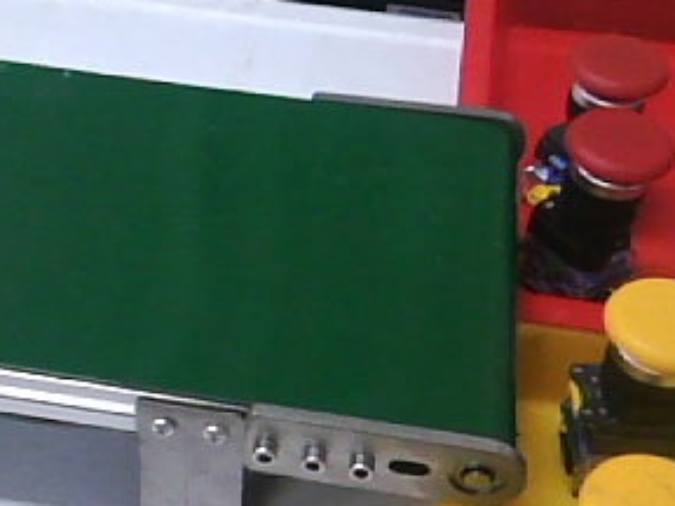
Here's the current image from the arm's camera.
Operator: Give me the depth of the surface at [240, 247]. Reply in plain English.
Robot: From the viewpoint of this photo, the surface at [240, 247] is 37.9 cm away.
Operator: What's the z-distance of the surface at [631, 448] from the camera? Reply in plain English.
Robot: The surface at [631, 448] appears at a camera distance of 38.1 cm.
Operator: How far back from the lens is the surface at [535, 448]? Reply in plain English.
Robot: From where the picture was taken, the surface at [535, 448] is about 41.5 cm away.
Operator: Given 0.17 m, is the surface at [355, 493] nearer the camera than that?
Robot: no
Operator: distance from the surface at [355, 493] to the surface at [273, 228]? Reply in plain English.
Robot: The distance of the surface at [355, 493] from the surface at [273, 228] is about 9.6 cm.
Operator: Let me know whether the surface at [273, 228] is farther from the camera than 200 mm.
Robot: yes
